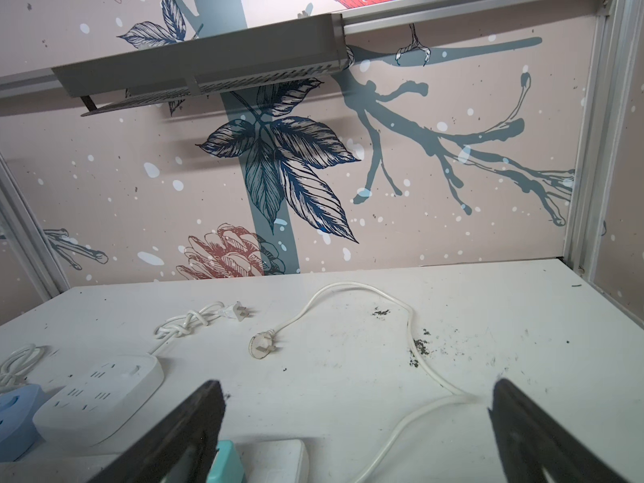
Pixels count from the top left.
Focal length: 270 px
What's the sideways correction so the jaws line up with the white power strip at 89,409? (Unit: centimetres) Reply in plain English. The horizontal offset in the image from the tool tip to the white power strip at 89,409 is 29.1 cm left.
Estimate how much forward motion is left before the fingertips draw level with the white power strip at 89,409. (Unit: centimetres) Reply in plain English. Measured along the approach axis, the fingertips are short of the white power strip at 89,409 by 12.6 cm.
